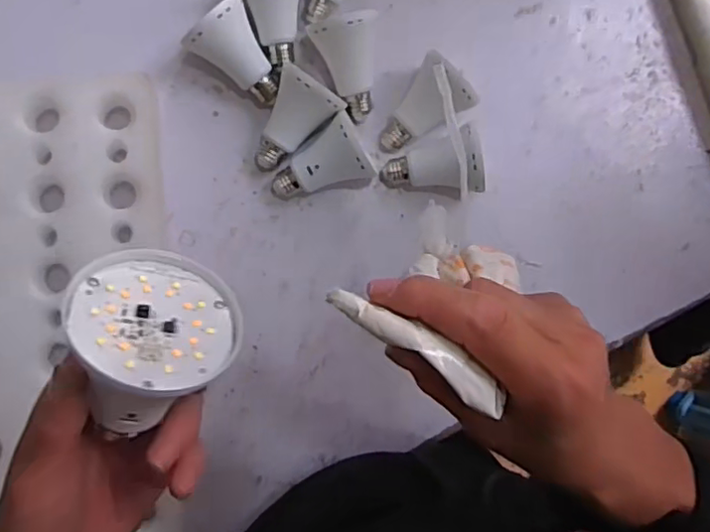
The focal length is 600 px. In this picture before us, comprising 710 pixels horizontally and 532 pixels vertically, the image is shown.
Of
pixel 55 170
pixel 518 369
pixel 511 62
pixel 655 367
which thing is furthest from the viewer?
pixel 655 367

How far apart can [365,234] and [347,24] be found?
0.188 metres

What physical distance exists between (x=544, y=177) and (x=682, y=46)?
0.195 metres

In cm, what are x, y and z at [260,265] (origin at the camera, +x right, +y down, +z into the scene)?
(-8.8, 0.0, 56.1)

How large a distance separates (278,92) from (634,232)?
378 mm

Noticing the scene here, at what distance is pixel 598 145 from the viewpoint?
60.4cm

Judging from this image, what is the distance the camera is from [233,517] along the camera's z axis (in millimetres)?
548

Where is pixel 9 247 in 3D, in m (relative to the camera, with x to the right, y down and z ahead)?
(-0.291, -0.015, 0.508)

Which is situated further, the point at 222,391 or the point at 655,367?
the point at 655,367

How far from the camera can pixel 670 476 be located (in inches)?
10.65

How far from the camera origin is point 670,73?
24.19 inches

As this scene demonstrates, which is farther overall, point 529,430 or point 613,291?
point 613,291

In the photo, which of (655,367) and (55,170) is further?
(655,367)

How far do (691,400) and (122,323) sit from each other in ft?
4.599

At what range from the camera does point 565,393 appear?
0.213 m

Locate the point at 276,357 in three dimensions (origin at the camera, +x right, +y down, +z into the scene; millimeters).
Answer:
(-74, 86, 566)

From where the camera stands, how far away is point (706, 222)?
0.606 m

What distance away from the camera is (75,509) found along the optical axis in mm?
265

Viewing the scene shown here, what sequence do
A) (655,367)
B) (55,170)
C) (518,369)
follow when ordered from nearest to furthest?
1. (518,369)
2. (55,170)
3. (655,367)

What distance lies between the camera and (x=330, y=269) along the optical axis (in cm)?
57.6

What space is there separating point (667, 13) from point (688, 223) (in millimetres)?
214

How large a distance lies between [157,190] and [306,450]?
0.274m

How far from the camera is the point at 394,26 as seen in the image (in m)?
0.581
